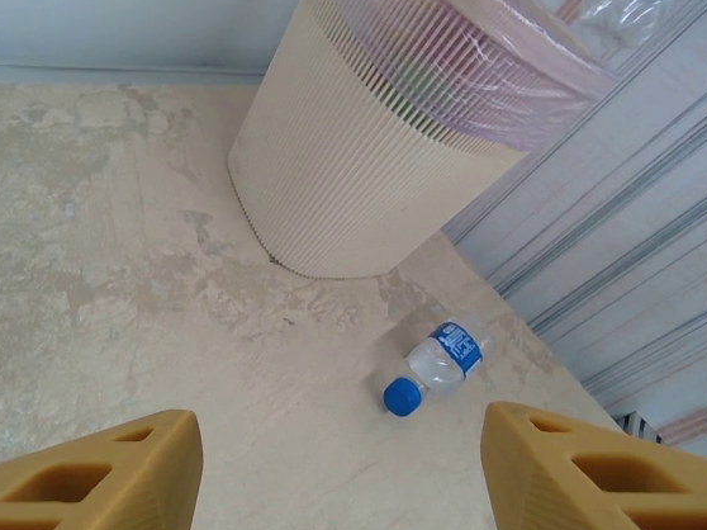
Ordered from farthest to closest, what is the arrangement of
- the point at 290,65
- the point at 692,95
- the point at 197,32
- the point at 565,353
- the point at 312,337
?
the point at 565,353 → the point at 197,32 → the point at 692,95 → the point at 312,337 → the point at 290,65

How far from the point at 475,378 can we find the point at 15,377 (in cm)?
44.3

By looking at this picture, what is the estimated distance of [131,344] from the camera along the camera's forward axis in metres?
0.352

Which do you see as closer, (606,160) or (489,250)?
(606,160)

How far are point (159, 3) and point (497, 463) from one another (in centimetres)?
67.5

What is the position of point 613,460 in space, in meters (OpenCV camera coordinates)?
(0.037, 0.028, 0.073)

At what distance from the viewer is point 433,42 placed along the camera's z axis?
0.335 metres

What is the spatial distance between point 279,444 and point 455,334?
0.210m

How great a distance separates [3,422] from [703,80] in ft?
2.504

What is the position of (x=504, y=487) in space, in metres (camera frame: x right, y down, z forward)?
(0.026, 0.038, 0.086)

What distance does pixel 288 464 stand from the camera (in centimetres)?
36.7

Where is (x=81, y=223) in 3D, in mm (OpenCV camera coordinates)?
(-221, -33, 389)

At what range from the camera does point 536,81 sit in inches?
13.95

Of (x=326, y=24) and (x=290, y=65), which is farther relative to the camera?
(x=290, y=65)

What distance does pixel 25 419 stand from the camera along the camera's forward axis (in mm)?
285

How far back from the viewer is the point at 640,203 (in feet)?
2.178

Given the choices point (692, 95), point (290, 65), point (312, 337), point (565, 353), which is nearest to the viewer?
point (290, 65)

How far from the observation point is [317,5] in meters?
0.373

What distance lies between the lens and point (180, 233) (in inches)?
17.45

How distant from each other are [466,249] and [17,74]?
2.101 feet

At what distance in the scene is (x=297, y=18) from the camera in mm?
396

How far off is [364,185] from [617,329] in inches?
19.68
